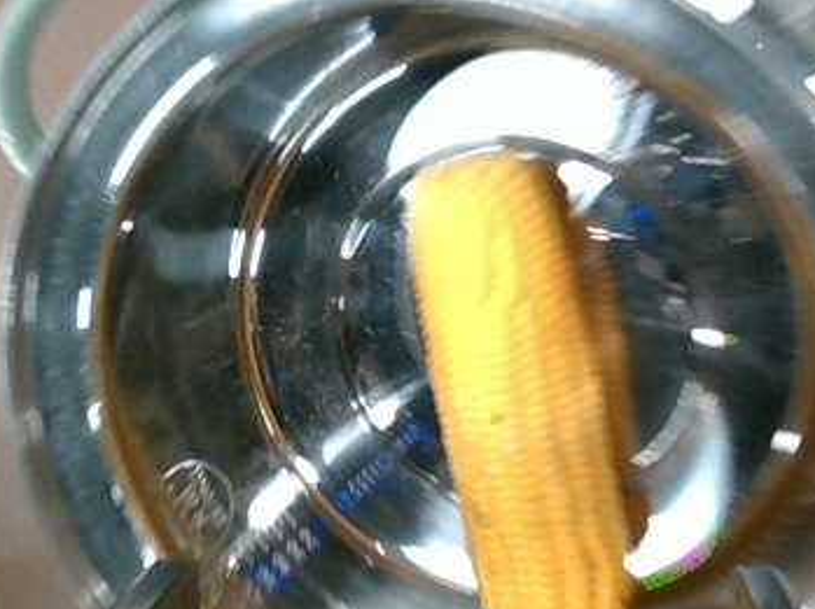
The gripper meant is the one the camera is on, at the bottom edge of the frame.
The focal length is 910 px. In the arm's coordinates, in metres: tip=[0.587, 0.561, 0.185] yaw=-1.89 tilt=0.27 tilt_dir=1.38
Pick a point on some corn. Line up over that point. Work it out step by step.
Corn: pixel (524, 351)
Where the gripper would land: (557, 460)
Gap right in the picture ~ -0.008 m
Gap up in the picture ~ 0.028 m
Picture right, in the arm's axes = (cos(yaw), sin(yaw)) = (cos(-1.89), sin(-1.89)) = (-0.314, -0.949)
Picture up, in the arm's axes = (-sin(yaw), cos(yaw)) = (0.949, -0.314)
Move = gap right * picture right + gap up * picture up = -0.008 * (-0.314, -0.949) + 0.028 * (0.949, -0.314) = (0.029, -0.001) m
New position = tip + move = (0.587, 0.561) + (0.029, -0.001) = (0.616, 0.560) m
Distance to move = sqrt(0.029**2 + (-0.001)**2) = 0.029 m
Lined up to begin with (within 0.02 m)? 0.029 >= 0.02, so no
